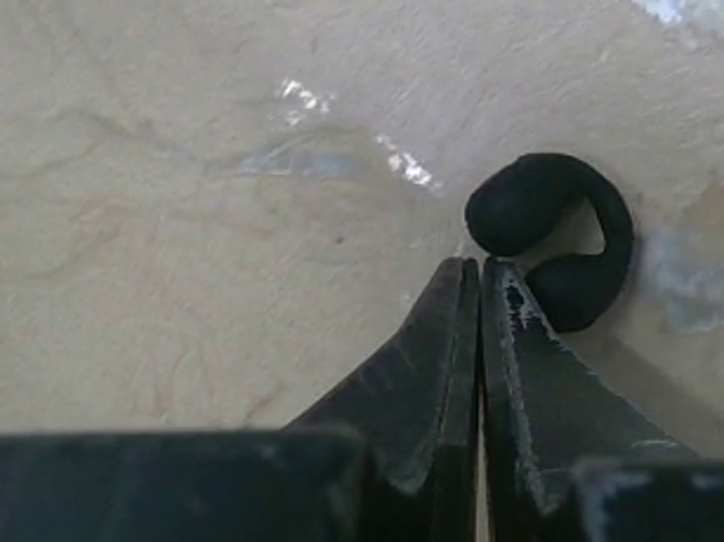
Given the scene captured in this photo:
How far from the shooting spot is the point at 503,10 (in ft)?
0.48

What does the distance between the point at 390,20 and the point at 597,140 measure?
0.04m

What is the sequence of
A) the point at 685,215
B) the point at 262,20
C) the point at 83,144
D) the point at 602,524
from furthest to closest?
the point at 83,144
the point at 262,20
the point at 685,215
the point at 602,524

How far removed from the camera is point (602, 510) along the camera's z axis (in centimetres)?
3.3

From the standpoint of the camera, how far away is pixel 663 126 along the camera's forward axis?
137 mm

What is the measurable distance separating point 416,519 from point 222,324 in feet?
0.44

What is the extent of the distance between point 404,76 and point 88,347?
3.32 inches

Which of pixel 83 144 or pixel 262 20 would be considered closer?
pixel 262 20

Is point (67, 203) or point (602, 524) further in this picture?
point (67, 203)

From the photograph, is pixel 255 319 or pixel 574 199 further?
pixel 255 319

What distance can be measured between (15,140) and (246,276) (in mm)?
60

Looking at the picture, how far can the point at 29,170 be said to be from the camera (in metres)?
0.20

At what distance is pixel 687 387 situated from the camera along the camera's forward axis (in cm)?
14.0

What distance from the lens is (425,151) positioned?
0.16 meters

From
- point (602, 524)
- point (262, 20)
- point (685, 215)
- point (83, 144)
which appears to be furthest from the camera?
point (83, 144)

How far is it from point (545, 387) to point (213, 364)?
3.88 inches

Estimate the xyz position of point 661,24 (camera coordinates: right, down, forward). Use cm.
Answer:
(4.6, -3.8, 13.6)

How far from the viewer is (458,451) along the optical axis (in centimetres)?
7.8

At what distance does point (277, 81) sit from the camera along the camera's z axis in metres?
0.17

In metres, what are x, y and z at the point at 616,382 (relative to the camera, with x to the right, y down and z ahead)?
(0.040, 0.018, 0.145)

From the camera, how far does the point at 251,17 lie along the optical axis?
168mm

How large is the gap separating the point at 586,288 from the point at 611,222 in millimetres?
11

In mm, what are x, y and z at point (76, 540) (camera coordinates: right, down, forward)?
(-10, 9, 34)
